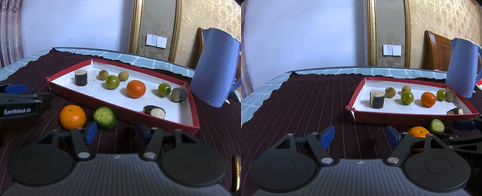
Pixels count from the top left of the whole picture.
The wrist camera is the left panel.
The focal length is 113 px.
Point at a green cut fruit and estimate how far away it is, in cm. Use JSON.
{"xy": [104, 117], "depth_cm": 16.1}
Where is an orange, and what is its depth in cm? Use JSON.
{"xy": [72, 117], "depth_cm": 15.3}
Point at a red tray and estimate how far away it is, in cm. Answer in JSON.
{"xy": [84, 98], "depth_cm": 19.5}
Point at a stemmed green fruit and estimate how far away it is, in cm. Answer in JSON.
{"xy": [164, 89], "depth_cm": 24.6}
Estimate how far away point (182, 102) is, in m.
0.247
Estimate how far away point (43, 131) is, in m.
0.148
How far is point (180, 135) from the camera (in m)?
0.074
